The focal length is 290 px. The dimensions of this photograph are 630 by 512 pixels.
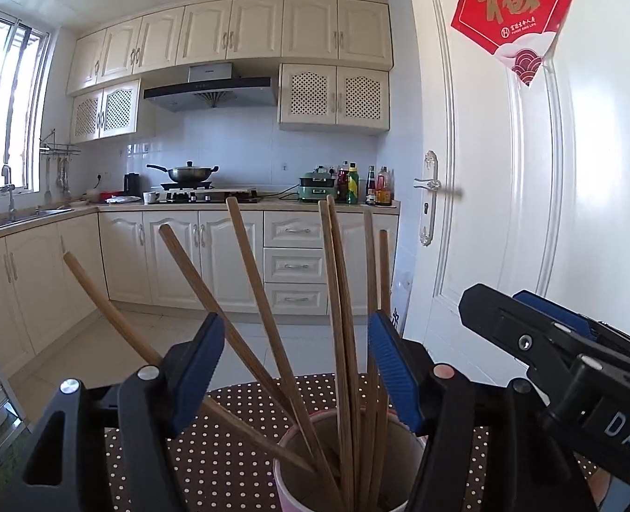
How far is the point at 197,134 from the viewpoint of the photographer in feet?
6.419

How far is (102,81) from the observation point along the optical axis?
1425 millimetres

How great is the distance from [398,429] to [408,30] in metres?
1.873

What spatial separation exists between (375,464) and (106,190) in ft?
8.881

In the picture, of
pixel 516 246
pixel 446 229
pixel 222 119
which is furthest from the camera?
pixel 222 119

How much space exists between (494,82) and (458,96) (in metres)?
0.133

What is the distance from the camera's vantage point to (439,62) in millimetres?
567

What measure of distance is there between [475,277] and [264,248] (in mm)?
1315

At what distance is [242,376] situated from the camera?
129.4cm

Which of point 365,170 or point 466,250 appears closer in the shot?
point 466,250

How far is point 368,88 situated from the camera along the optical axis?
1.708m

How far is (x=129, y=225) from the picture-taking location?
5.229ft

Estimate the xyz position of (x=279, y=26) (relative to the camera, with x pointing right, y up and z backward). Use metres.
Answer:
(-0.208, 1.508, -1.452)

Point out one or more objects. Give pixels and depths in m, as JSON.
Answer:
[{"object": "white door", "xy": [527, 235], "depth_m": 0.402}, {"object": "brown polka-dot tablecloth", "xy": [201, 468], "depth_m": 0.187}]

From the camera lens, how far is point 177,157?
1984 millimetres

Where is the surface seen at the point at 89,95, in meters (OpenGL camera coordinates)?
(-1.812, 1.290, -1.524)

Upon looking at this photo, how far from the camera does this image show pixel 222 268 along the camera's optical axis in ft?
5.626

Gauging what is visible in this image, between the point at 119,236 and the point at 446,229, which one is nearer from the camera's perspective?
the point at 446,229
